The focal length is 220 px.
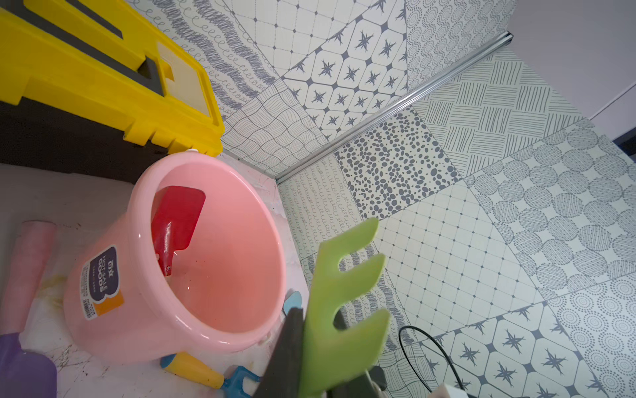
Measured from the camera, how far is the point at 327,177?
924 mm

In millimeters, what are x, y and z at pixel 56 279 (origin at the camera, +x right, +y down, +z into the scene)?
(-293, 91, 254)

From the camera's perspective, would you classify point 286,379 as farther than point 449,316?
No

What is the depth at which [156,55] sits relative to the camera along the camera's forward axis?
0.977ft

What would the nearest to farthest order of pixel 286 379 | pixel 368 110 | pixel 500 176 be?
pixel 286 379
pixel 500 176
pixel 368 110

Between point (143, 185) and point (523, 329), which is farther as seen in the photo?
point (523, 329)

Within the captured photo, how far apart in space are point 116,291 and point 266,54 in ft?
1.640

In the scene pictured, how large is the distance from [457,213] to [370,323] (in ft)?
2.510

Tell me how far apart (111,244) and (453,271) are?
0.790m

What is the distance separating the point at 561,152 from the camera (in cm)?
62.3

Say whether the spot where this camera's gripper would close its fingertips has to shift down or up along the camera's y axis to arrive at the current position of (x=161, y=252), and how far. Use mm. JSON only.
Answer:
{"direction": "down", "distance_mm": 23}

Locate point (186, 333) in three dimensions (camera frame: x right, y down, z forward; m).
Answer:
(-0.100, 0.103, 0.175)

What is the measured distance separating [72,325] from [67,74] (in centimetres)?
23.2

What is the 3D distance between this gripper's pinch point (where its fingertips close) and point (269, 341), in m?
0.492

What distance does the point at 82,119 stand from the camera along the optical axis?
0.741 ft

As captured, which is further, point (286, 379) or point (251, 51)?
point (251, 51)

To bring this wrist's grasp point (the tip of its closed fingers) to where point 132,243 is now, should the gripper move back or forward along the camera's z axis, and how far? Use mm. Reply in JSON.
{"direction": "forward", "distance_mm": 75}

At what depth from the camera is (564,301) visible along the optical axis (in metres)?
0.561

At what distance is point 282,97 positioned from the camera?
0.633 meters

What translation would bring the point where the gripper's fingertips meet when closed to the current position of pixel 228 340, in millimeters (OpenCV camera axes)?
(-77, 73, 105)

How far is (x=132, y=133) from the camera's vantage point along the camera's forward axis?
0.849 ft

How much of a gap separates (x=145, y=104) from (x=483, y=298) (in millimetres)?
857

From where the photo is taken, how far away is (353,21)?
52.5cm

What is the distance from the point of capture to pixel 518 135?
0.677 m

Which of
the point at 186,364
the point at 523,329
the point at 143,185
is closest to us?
the point at 143,185

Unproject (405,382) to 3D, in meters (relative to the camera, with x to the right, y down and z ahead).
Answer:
(0.274, 0.529, 0.666)

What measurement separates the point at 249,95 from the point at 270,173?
399 mm
